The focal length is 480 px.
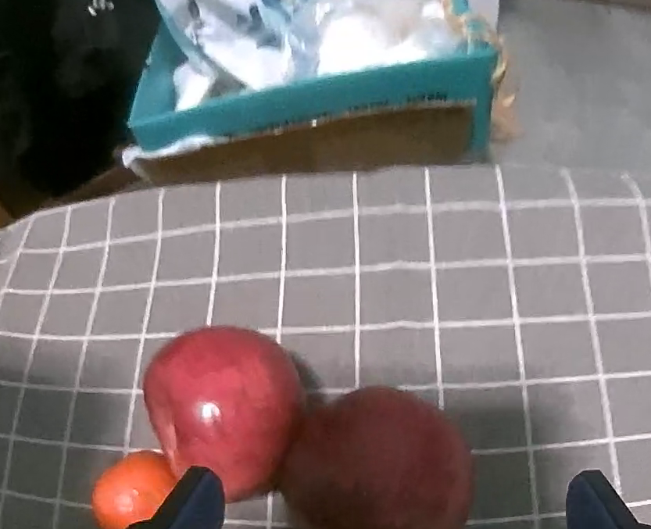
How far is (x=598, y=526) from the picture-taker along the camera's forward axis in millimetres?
74

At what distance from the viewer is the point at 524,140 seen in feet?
2.760

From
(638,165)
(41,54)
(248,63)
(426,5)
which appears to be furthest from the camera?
(638,165)

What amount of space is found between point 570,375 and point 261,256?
0.571 feet

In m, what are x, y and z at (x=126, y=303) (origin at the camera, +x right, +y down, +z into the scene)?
(-0.120, 0.019, 0.272)

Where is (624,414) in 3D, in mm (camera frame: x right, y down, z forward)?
(140, 67, 188)

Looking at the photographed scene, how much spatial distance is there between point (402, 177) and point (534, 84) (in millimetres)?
883

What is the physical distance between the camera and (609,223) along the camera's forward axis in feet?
0.753

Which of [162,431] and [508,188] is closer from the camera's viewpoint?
[162,431]

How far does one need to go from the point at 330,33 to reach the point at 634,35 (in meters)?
1.182

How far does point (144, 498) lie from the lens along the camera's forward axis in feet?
0.566

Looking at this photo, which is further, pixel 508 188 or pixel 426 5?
pixel 426 5

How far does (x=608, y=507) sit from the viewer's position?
7.4cm

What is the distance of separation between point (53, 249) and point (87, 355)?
92 millimetres

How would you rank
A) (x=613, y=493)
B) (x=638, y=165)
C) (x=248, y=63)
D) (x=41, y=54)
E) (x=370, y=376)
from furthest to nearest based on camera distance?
(x=638, y=165), (x=41, y=54), (x=248, y=63), (x=370, y=376), (x=613, y=493)

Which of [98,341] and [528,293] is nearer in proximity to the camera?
[528,293]

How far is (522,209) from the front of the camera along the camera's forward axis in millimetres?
245

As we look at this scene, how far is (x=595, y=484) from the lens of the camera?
0.084 metres

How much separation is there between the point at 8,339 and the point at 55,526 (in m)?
0.125

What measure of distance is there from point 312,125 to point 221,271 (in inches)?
8.43

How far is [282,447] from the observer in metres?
0.166

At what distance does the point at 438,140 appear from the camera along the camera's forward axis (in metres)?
0.468

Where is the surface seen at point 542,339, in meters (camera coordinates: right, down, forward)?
(0.106, 0.035, 0.218)
